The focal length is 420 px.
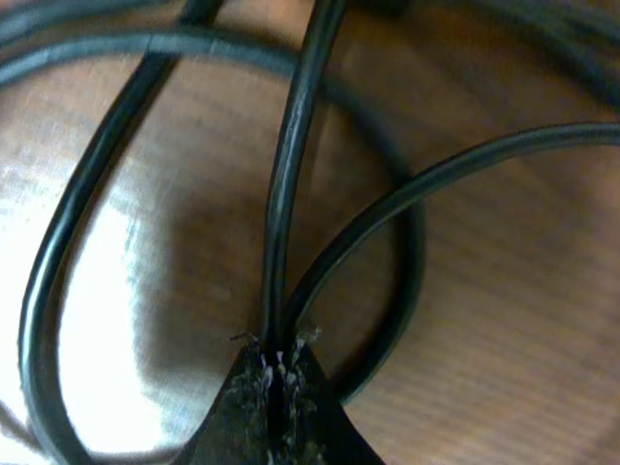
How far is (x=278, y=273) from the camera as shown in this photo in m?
0.091

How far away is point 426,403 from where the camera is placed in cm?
11.0

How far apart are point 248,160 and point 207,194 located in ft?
0.038

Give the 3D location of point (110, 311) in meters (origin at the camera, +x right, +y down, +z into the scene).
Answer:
(-0.045, 0.018, 0.090)

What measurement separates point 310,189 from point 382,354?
0.044 meters

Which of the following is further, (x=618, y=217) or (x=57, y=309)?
(x=618, y=217)

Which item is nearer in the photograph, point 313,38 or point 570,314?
point 313,38

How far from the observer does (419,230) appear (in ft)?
0.324

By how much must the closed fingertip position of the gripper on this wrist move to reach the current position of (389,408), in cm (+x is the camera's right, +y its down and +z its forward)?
(3.0, 1.0, 1.4)

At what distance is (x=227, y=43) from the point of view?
0.082 metres

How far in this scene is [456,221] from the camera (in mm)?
101

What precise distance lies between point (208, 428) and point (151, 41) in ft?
0.234

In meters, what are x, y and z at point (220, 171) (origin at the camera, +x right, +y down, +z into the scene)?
(-0.019, -0.013, 0.089)

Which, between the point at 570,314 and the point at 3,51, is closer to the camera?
the point at 3,51

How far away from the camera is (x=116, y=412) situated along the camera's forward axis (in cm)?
9.5

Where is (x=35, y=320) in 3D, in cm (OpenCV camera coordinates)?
(-6.0, 1.9, 8.6)

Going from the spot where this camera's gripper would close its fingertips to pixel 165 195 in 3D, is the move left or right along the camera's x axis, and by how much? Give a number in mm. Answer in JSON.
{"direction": "left", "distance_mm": 21}

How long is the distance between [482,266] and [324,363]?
44 mm

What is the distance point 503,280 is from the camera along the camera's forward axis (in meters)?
0.107

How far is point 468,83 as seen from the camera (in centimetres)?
9.5

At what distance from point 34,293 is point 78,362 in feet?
0.062

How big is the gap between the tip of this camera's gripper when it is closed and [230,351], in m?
0.011

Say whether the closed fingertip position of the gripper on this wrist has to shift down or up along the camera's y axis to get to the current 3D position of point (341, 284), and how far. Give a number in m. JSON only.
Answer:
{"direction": "up", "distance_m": 0.022}

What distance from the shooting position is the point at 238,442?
0.060 metres

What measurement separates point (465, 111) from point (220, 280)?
6.6 centimetres
